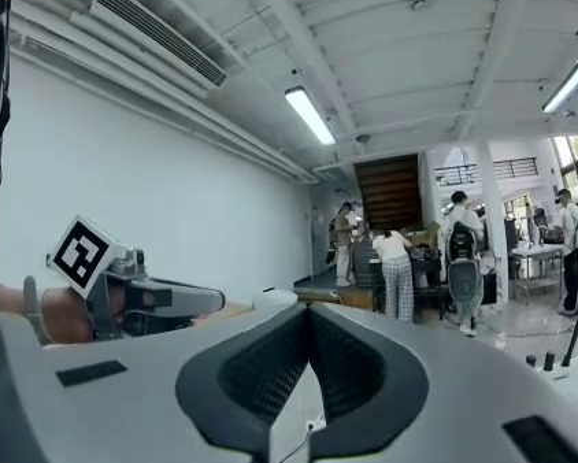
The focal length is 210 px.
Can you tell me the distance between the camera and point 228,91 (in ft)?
6.500

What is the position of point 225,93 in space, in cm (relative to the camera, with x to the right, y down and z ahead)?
(-77.5, -155.2, 202.9)

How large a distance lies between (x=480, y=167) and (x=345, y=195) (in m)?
2.986

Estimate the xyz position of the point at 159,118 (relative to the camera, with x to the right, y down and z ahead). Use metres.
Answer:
(-1.342, -1.085, 1.738)

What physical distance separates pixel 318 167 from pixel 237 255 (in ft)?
6.799

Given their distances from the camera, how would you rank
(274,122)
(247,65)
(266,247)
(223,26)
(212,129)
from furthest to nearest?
(266,247) → (274,122) → (212,129) → (247,65) → (223,26)

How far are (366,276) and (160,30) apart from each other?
4.180 metres

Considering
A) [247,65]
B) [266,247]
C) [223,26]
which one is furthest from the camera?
[266,247]

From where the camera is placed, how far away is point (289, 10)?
2.943ft

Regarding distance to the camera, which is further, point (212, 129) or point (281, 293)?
point (281, 293)

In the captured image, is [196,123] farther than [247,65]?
Yes

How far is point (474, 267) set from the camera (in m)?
1.662

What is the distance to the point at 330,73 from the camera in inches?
62.58

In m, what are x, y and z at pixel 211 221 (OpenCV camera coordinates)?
(-0.958, -0.112, 2.514)

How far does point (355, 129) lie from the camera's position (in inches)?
95.46

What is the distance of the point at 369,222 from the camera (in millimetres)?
4768

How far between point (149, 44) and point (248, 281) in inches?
115.70

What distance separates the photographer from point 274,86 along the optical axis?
191.6 cm

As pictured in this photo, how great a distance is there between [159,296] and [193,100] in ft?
6.952

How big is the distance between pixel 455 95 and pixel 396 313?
2.889 meters

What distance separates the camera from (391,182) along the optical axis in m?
4.048

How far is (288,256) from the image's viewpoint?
4057 millimetres

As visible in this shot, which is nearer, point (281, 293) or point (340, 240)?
point (281, 293)
